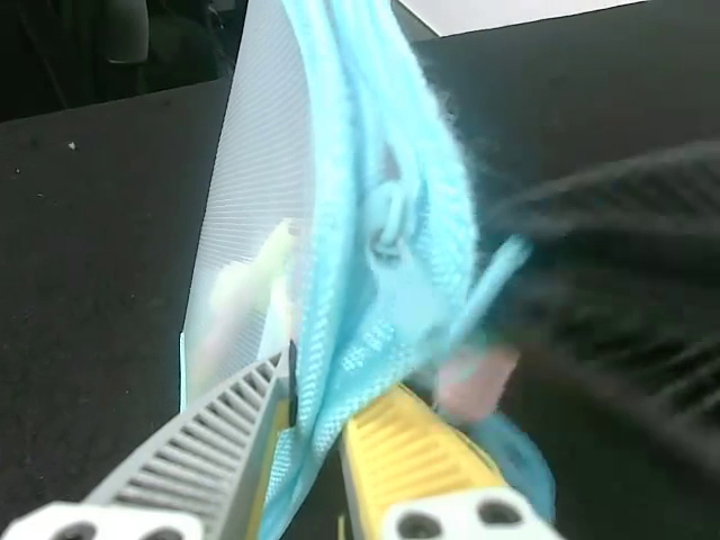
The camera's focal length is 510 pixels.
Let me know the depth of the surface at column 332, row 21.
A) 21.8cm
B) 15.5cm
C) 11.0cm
C
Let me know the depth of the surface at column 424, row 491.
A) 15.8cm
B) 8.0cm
B
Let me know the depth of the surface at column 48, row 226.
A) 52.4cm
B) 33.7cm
B
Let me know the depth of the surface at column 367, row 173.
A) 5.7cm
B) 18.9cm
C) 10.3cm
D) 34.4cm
C
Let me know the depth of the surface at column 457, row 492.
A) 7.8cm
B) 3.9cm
A
